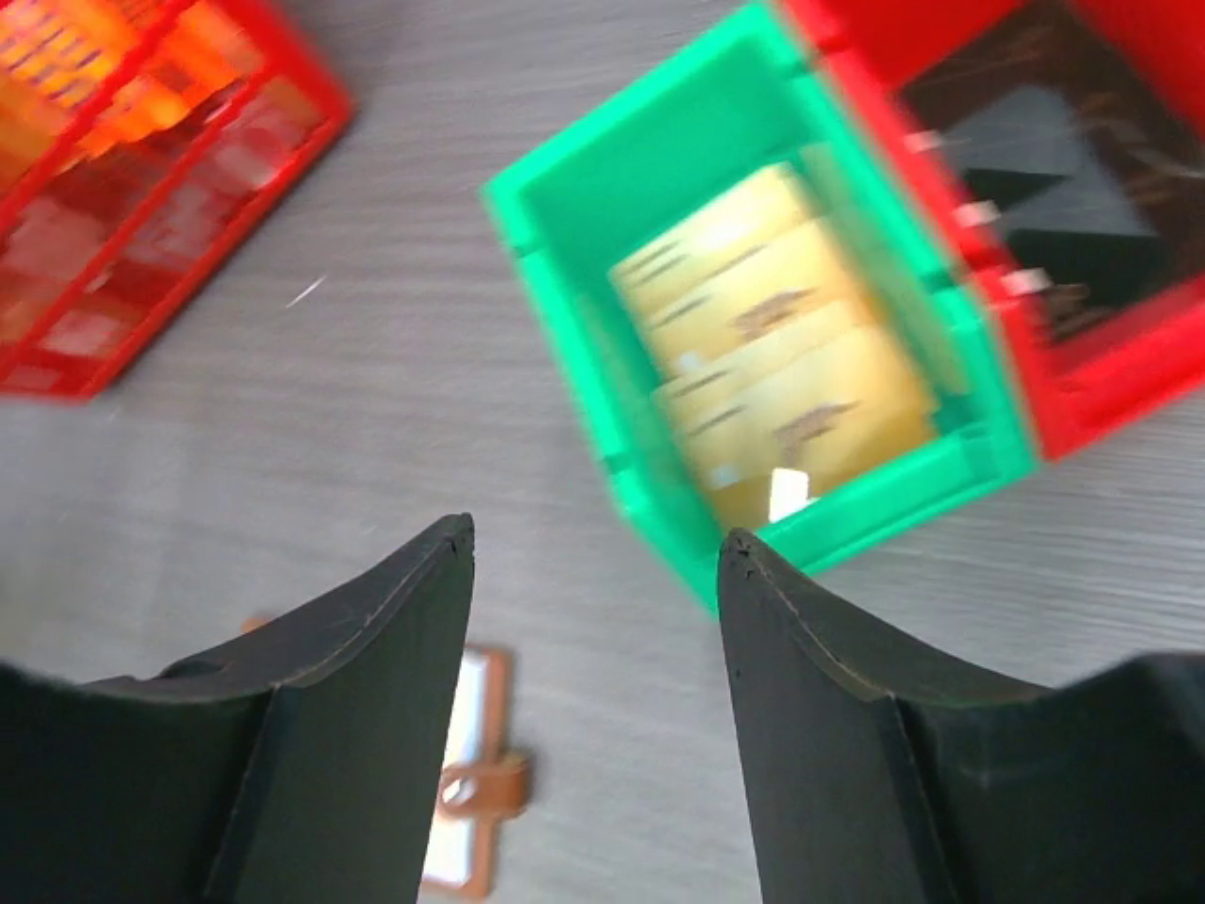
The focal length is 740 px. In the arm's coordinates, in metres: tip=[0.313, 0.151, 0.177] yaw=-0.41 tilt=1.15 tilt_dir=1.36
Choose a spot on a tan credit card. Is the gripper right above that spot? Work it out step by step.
Tan credit card: pixel (763, 206)
Going straight down, the gripper lands at: (755, 585)
Offset right in the picture ≈ 0.012 m
Offset up in the picture ≈ 0.156 m
Picture right, in the arm's axes = (cos(yaw), sin(yaw)) = (cos(-0.41), sin(-0.41)) = (0.917, -0.399)
Picture up, in the arm's axes = (-sin(yaw), cos(yaw)) = (0.399, 0.917)
Move = offset right × picture right + offset up × picture up = 0.012 × (0.917, -0.399) + 0.156 × (0.399, 0.917) = (0.073, 0.138) m
Target = tip + move = (0.313, 0.151) + (0.073, 0.138) = (0.386, 0.289) m
Length of the move = √(0.073² + 0.138²) = 0.156 m
Lined up (within 0.02 m)? 0.156 ≥ 0.02, so no
